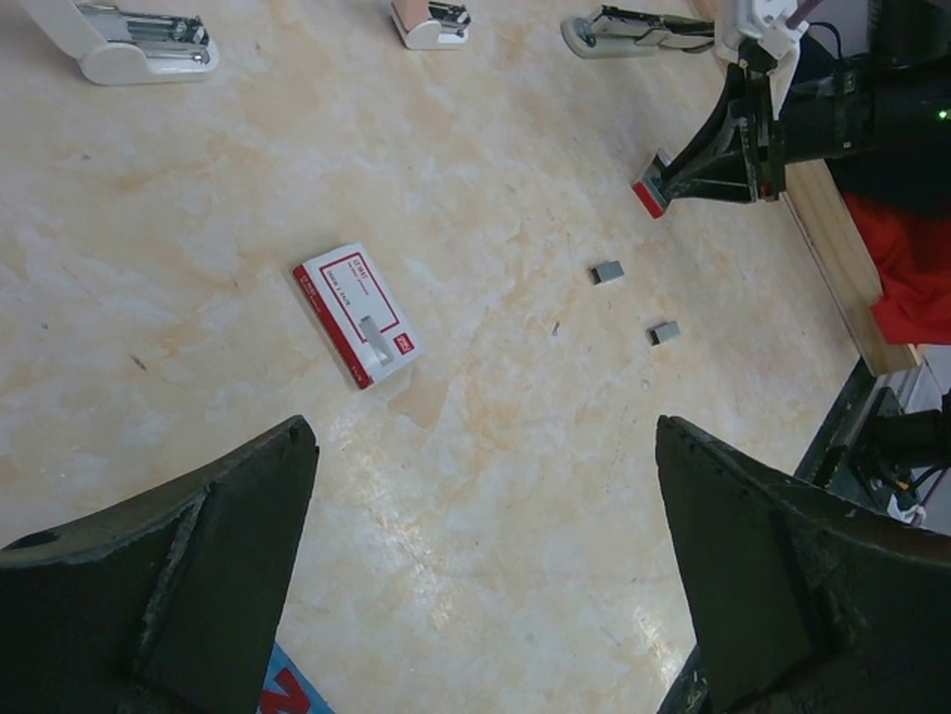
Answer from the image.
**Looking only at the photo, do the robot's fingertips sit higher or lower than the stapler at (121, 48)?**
Lower

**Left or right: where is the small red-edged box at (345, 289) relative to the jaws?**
Left

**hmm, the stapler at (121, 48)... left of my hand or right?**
Left

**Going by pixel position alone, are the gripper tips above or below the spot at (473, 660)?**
Above

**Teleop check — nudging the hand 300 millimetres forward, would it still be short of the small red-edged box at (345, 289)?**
No

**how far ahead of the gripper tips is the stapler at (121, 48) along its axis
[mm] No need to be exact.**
176 millimetres

